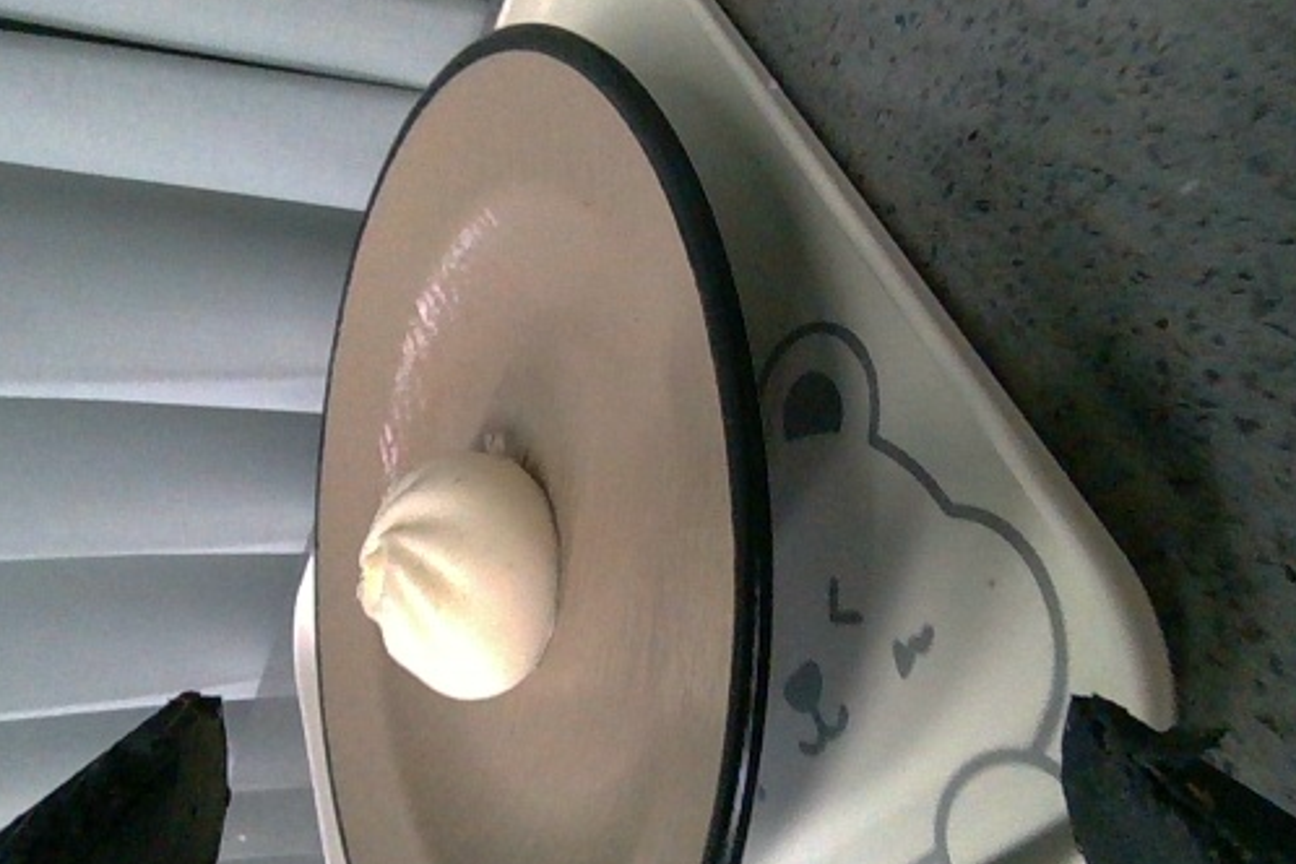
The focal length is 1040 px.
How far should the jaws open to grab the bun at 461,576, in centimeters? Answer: about 4.6 centimeters
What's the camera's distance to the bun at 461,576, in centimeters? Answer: about 21.9 centimeters
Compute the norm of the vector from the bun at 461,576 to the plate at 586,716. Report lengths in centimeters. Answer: about 4.0 centimeters
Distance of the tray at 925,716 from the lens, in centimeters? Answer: about 16.5 centimeters
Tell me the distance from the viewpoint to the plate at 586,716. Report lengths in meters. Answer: about 0.219 meters
